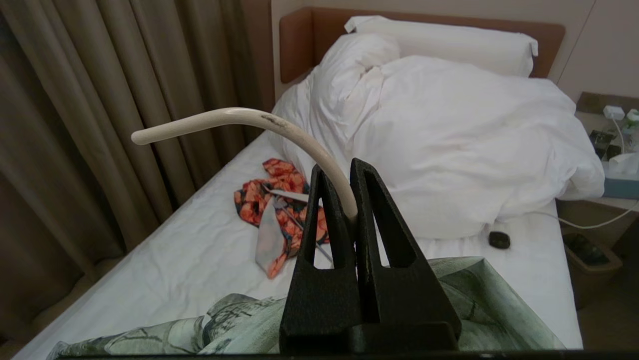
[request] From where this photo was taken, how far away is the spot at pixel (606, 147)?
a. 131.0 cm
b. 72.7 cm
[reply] a
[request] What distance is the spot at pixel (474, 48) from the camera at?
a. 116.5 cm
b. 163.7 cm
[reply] a
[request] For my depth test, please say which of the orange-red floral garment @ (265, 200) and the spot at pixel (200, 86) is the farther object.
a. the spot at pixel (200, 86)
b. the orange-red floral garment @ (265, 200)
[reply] a
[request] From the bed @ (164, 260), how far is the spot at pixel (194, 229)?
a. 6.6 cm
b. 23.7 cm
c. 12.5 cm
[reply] c
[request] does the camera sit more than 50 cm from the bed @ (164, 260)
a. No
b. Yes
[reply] b
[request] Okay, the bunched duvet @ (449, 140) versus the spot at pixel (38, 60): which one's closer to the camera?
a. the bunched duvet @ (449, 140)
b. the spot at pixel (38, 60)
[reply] a
